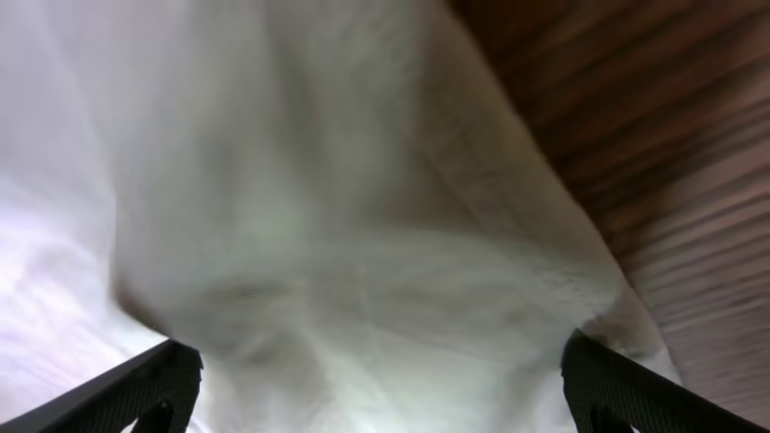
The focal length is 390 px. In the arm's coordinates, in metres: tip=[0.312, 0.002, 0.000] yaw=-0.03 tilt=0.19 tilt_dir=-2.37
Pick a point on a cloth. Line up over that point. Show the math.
Cloth: pixel (361, 277)
Going straight down, the gripper lands at: (385, 331)
Error right in the image: about -0.006 m
Error up in the image: about 0.018 m
Image right, in the arm's axes = (cos(yaw), sin(yaw)) = (cos(-0.03), sin(-0.03)) = (1.000, -0.030)
Image up, in the arm's axes = (-sin(yaw), cos(yaw)) = (0.030, 1.000)
Move = error right * image right + error up * image up = -0.006 * (1.000, -0.030) + 0.018 * (0.030, 1.000) = (-0.005, 0.018) m
New position = tip + move = (0.312, 0.002) + (-0.005, 0.018) = (0.307, 0.020) m
Length of the move = sqrt((-0.005)^2 + 0.018^2) = 0.019 m
Lined up to begin with (within 0.02 m)? 0.019 < 0.02, so yes
